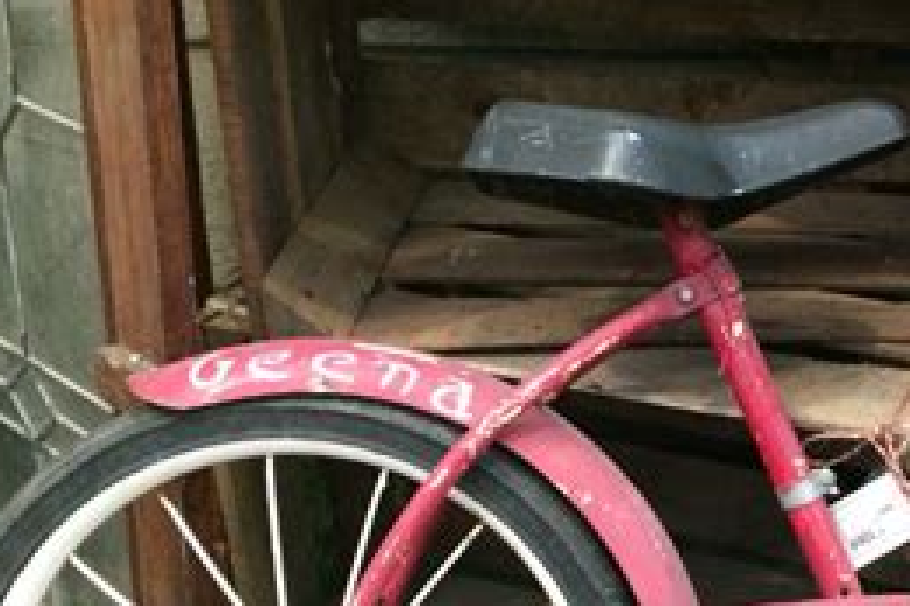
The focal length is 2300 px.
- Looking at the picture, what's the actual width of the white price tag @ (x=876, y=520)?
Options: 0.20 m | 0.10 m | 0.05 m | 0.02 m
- 0.05 m
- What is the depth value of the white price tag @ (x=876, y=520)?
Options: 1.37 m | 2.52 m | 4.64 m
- 1.37 m
